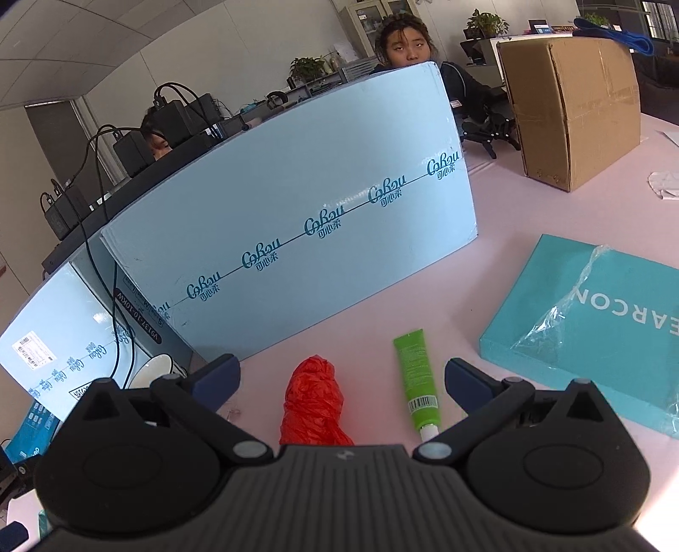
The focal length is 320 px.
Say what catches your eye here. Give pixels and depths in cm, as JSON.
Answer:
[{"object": "green tube", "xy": [416, 382], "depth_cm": 30.8}, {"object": "teal lid", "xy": [594, 314], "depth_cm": 24.5}, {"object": "crumpled red plastic bag", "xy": [314, 403], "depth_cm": 28.7}]

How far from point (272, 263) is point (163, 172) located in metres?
0.211

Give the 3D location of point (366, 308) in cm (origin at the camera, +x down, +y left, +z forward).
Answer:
(3.7, -3.3, 44.4)

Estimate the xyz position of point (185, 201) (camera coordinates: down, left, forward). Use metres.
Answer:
(-0.091, 0.177, 0.319)

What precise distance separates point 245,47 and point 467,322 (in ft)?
13.174

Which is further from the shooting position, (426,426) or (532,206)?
(532,206)

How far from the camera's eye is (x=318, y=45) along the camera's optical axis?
3.025 metres

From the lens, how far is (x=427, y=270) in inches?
17.85

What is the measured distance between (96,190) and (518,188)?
3937 mm

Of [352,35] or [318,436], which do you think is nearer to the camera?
[318,436]

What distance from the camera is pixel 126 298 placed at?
1.296 feet

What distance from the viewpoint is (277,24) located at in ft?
9.176

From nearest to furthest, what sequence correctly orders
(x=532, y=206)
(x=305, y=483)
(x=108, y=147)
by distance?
(x=305, y=483) → (x=532, y=206) → (x=108, y=147)

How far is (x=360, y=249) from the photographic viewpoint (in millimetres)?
410

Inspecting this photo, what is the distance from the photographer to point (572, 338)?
240mm

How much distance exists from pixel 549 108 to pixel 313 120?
1.315ft

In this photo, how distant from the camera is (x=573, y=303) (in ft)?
0.878

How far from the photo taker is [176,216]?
0.324 metres
